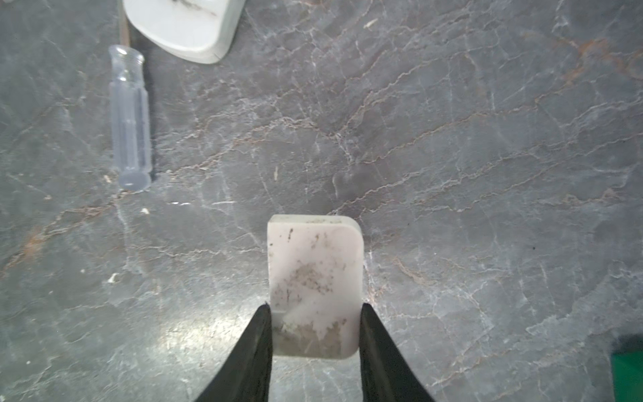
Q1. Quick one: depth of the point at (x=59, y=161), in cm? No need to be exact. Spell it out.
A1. Fourteen centimetres

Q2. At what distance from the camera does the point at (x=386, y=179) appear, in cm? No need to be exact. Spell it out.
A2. Fourteen centimetres

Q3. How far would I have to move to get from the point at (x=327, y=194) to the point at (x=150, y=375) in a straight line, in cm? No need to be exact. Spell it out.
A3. Sixteen centimetres

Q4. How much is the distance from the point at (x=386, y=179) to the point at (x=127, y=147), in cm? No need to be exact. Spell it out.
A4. Sixteen centimetres

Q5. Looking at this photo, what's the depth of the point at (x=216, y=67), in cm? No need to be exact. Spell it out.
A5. Fourteen centimetres

